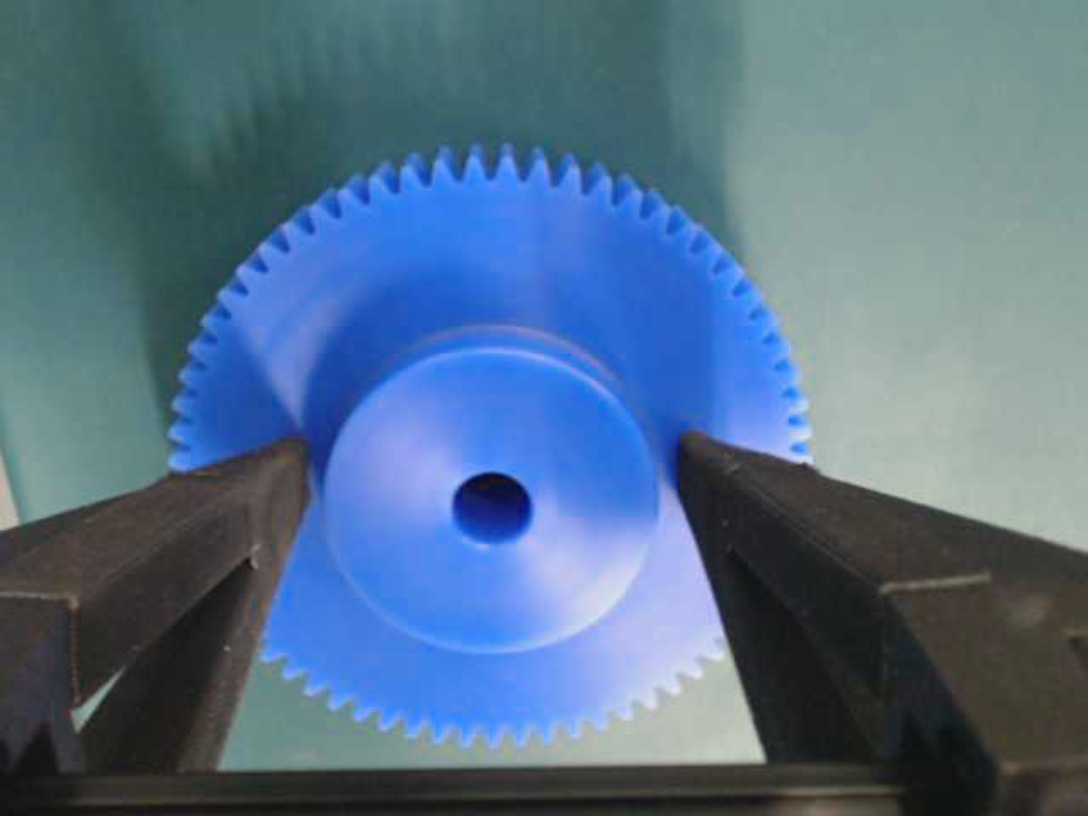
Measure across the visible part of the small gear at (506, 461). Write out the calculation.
True size ≈ 9.6 cm
Edges: (367, 177), (630, 713)
Size in the image = sqrt((630 - 367)^2 + (713 - 177)^2) = 597 px
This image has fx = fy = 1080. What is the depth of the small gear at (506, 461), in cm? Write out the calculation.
Distance from the camera = focal length * true size / size in the image = 1080 * 9.6 / 597 = 17.4 cm
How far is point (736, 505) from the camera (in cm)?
13.0
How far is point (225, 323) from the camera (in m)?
0.165
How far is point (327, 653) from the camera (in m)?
0.179
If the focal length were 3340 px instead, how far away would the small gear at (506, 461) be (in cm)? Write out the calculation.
Distance from the camera = focal length * true size / size in the image = 3340 * 9.6 / 597 = 53.7 cm
